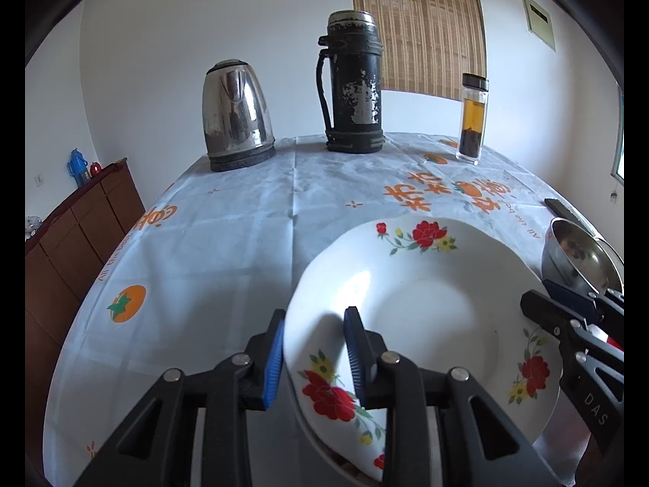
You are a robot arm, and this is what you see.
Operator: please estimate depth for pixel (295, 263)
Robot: Roughly 8.4 in.
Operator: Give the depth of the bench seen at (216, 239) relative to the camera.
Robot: That's 9.9 in.
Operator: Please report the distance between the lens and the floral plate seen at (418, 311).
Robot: 5.9 in, roughly.
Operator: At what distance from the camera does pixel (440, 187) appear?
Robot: Looks like 12.9 in.
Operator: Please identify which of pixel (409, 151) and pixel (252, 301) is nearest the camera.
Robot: The closer one is pixel (252, 301).
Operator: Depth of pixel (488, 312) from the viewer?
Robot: The depth is 5.5 in.
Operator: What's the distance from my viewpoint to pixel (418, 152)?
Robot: I'd estimate 19.1 in.
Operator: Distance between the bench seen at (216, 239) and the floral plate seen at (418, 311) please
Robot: 8.8 in
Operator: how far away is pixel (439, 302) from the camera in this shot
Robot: Pixel (439, 302) sits about 6.0 in away.
